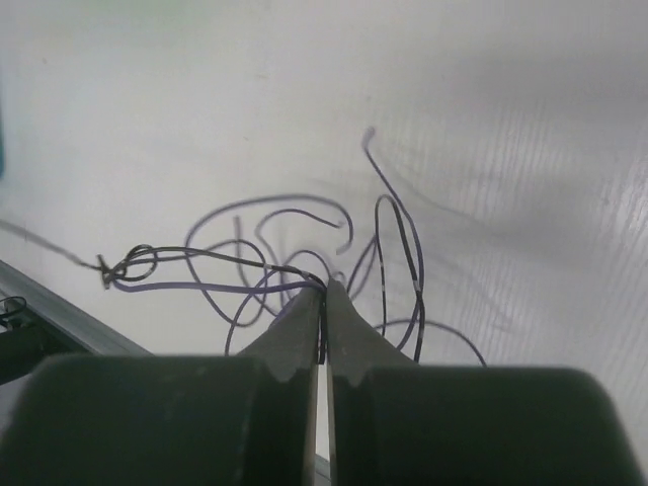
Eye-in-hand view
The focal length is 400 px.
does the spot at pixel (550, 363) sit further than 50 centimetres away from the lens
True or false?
False.

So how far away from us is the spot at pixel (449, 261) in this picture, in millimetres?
Approximately 219 millimetres.

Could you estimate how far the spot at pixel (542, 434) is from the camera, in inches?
Approximately 1.2 inches.

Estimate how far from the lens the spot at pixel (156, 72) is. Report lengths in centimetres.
Approximately 32.2 centimetres.

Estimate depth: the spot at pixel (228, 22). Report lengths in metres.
Approximately 0.274 metres.

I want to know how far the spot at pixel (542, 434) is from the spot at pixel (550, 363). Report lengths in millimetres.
Approximately 201 millimetres.

